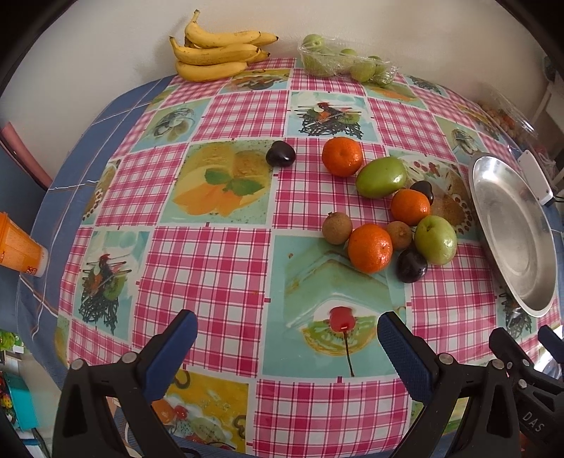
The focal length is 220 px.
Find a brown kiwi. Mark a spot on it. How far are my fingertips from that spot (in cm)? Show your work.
Where the fingertips would meet: at (285, 304), depth ≈ 13.1 cm
Brown kiwi: at (337, 224), depth ≈ 16.3 cm
Ahead = object depth − fingertip depth = 16.3 − 13.1 = 3.2 cm
Right of the fingertips ≈ 4.0 cm
Down from the fingertips ≈ -5.3 cm
Straight-line distance = √(ahead² + right² + down²) = √(3.2² + 4.0² + (-5.3)²) = 7.4 cm
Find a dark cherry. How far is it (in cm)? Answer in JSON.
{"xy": [423, 186], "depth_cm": 18.0}
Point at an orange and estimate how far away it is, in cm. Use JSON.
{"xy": [369, 248], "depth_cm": 15.0}
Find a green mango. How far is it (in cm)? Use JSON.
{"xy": [382, 177], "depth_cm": 17.3}
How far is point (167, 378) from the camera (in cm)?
6.7
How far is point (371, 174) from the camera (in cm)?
17.6
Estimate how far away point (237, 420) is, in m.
0.13
